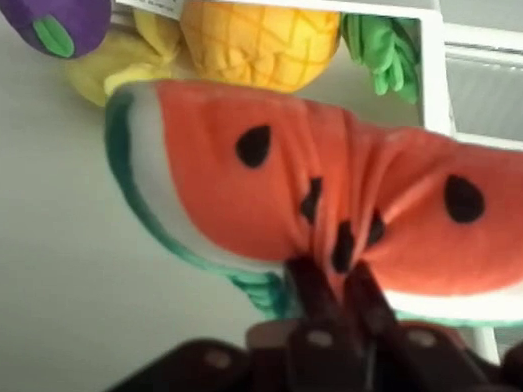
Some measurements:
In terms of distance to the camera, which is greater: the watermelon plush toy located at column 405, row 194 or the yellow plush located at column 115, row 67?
The yellow plush is deeper.

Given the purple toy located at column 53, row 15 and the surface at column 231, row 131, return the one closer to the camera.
The surface at column 231, row 131 is nearer.

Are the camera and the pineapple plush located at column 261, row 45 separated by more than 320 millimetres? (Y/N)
Y

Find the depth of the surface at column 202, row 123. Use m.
Maybe 0.16 metres.

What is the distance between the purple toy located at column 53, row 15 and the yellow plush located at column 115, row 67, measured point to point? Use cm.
About 6 centimetres apart.

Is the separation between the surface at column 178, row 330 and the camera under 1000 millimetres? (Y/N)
Y

